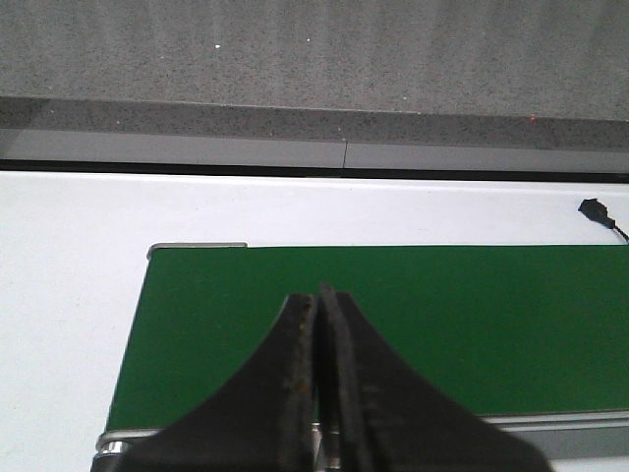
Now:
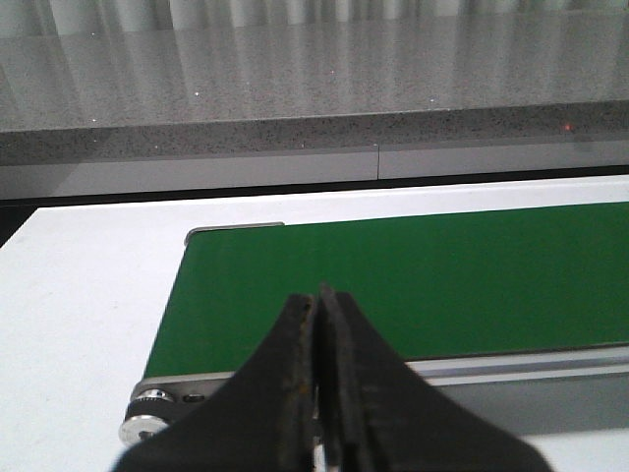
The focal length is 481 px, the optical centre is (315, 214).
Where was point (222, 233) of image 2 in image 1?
[186, 250]
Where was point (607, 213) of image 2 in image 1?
[546, 256]
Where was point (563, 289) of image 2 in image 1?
[493, 345]
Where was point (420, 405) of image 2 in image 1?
on the gripper
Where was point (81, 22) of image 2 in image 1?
out of view
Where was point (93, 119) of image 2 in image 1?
[50, 86]
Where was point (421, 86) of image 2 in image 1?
[395, 74]
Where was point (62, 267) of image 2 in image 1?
[21, 251]
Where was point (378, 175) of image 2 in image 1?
[344, 165]
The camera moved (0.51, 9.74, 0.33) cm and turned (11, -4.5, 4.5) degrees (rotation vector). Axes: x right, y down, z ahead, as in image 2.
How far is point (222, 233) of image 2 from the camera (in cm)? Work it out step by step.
In image 1: (186, 250)
Lens distortion: small
Without the rotation = (186, 250) rotated by (-11, 4.5, -4.5) degrees = (229, 353)
Disparity in y = 353 − 233 = 120 px
Pixels from centre = 353 − 214 = 139 px
Depth = (focal length × move down − pixels from centre × move ahead) ÷ disparity = (481 × 9.74 − 139 × 0.33) ÷ 120 = (4684.94 − 45.87) ÷ 120 = 4639.07 ÷ 120 = 38.7 cm
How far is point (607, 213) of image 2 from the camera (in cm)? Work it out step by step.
In image 1: (546, 256)
Lens distortion: small
Without the rotation = (546, 256) rotated by (-11, 4.5, -4.5) degrees = (610, 334)
Disparity in y = 334 − 213 = 121 px
Pixels from centre = 334 − 214 = 120 px
Depth = (focal length × move down − pixels from centre × move ahead) ÷ disparity = (481 × 9.74 − 120 × 0.33) ÷ 121 = (4684.94 − 39.6) ÷ 121 = 4645.34 ÷ 121 = 38.4 cm
